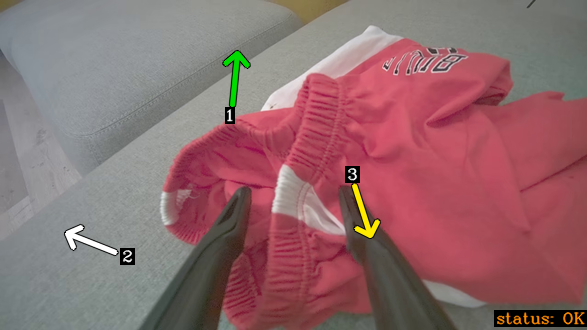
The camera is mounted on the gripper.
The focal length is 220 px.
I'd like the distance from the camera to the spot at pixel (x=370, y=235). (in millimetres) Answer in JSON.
{"estimate_mm": 76}
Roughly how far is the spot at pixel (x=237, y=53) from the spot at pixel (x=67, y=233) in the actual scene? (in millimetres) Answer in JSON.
{"estimate_mm": 396}
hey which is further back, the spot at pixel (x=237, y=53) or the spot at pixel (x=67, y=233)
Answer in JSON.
{"estimate": "spot at pixel (x=237, y=53)"}
